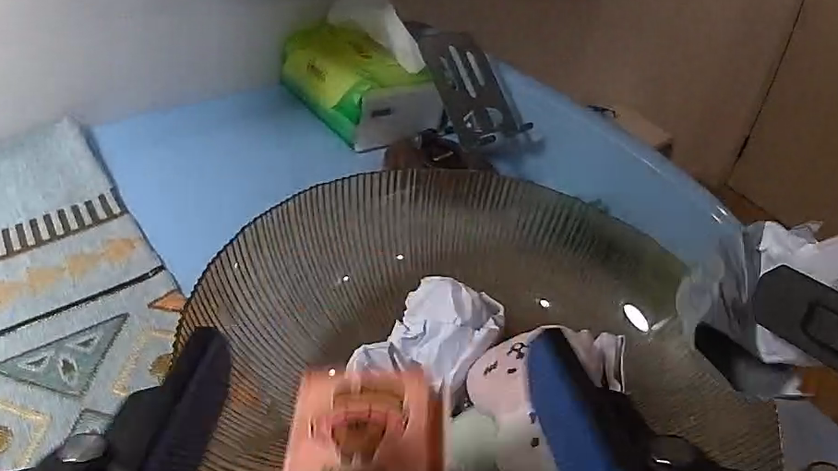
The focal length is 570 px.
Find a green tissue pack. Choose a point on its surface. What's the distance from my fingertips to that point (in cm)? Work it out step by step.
Where the fingertips would meet: pixel (372, 337), depth ~ 13.1 cm
Green tissue pack: pixel (341, 71), depth ~ 45.1 cm
Ahead = object depth - fingertip depth = 45.1 - 13.1 = 32.0 cm
Right of the fingertips ~ -2.6 cm
Down from the fingertips ~ -13.0 cm
Distance = sqrt(ahead**2 + right**2 + down**2) = sqrt(32.0**2 + (-2.6)**2 + (-13.0)**2) = 34.6 cm
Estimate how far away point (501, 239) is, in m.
0.315
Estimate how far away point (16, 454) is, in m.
0.202
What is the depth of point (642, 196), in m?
0.376
